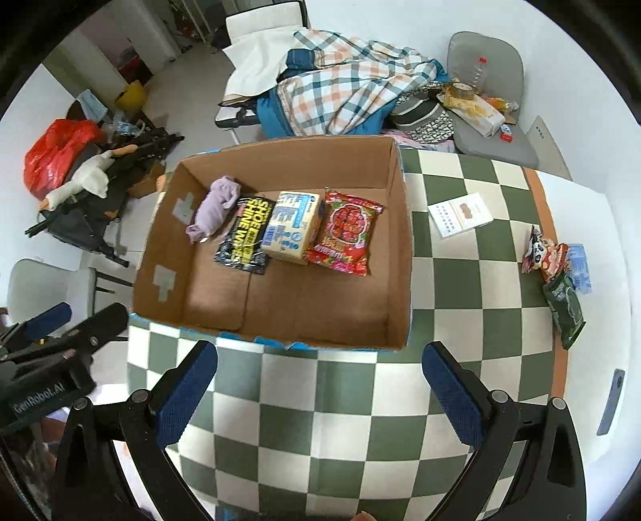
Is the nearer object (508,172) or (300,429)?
(300,429)

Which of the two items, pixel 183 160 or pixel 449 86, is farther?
pixel 449 86

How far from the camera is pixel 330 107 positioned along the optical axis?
2.356 ft

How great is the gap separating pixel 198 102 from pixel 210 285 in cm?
228.7

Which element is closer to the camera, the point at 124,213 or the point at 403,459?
the point at 403,459

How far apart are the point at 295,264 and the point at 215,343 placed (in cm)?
17.2

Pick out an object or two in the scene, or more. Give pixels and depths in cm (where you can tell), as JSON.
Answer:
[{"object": "white card", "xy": [460, 214], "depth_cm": 32.5}, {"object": "cardboard box", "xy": [400, 256]}]

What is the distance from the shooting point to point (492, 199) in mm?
331

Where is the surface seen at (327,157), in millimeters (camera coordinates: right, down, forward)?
(13, -155, 307)

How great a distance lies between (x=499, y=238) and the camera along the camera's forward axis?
0.314 m

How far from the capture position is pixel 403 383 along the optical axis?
0.288 m

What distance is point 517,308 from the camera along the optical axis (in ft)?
0.927

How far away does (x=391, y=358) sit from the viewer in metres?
0.300

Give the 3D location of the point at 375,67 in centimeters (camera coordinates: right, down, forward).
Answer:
(21.0, -74.5, 65.3)

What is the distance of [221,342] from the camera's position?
340mm

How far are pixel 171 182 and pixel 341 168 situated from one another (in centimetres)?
25.9

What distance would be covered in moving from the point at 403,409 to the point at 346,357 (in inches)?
4.31

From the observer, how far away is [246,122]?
2.976 feet
